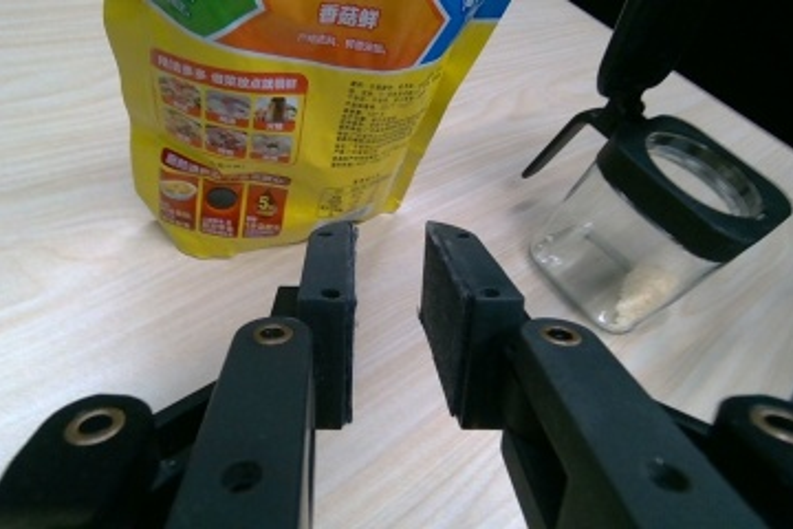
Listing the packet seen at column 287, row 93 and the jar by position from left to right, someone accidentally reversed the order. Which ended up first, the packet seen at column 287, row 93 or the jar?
the jar
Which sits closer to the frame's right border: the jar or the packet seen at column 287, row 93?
the jar
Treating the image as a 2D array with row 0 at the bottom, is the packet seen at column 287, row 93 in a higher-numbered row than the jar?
yes
